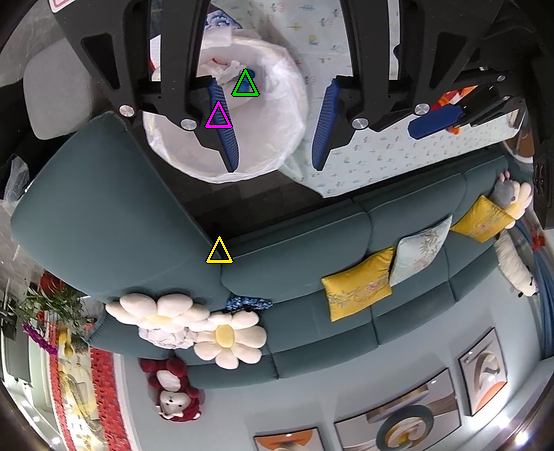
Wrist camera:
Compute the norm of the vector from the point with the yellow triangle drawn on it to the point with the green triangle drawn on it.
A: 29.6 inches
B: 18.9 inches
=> A
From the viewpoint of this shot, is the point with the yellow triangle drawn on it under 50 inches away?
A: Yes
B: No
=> A
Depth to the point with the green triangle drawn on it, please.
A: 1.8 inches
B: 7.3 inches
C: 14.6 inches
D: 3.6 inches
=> C
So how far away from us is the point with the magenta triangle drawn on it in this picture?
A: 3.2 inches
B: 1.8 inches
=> A
